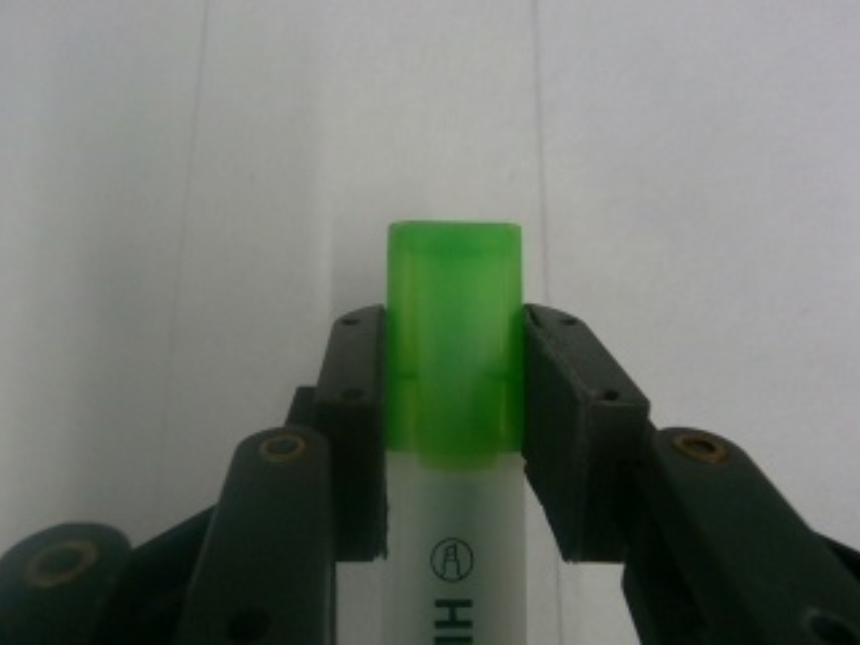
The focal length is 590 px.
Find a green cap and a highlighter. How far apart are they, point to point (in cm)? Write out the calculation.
Green cap: at (452, 259), depth: about 9.3 cm
Highlighter: at (455, 498), depth: about 8.9 cm
Offset in the image plane: about 3.7 cm
Depth offset = 9.3 - 8.9 = 0.4 cm
Straight-line distance = sqrt(offset in the image plane^2 + depth offset^2) = sqrt(3.7^2 + 0.4^2) = 3.7 cm
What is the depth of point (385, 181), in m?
0.152
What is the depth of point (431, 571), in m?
0.088
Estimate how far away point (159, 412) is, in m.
0.134
